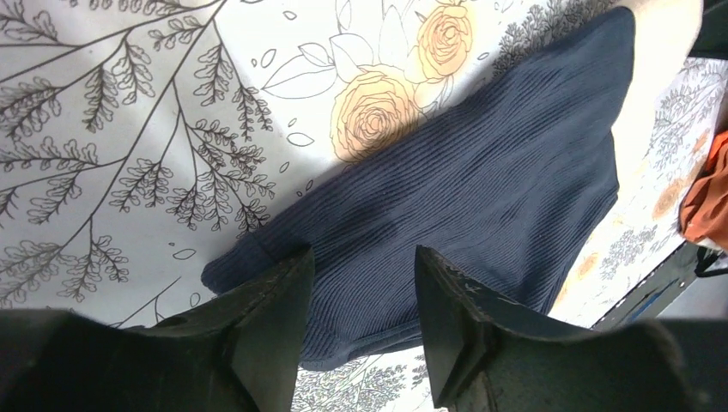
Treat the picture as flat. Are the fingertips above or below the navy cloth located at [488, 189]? below
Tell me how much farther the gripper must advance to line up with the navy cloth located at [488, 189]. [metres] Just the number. 0.040
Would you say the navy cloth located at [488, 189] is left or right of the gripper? right
